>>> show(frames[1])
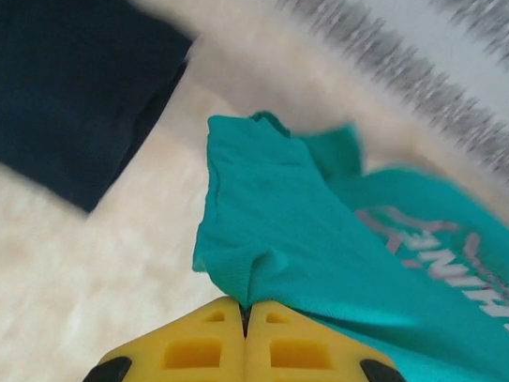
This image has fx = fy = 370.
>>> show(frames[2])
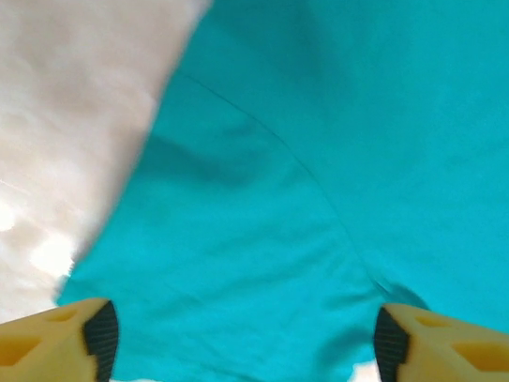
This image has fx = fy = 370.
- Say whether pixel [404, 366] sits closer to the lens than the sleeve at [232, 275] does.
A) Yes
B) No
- A
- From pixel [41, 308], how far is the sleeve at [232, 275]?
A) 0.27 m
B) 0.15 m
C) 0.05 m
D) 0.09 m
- D
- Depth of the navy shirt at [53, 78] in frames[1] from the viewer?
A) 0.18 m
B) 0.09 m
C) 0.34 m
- C
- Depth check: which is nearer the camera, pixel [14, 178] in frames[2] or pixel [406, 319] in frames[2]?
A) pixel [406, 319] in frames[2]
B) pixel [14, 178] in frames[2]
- A
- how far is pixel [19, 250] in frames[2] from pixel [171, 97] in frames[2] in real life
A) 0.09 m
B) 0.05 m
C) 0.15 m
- A
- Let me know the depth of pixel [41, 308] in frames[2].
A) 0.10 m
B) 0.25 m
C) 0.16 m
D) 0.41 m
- C
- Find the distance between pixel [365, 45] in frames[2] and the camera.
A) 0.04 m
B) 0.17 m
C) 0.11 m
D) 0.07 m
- B
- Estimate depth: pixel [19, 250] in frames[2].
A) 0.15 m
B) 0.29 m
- A
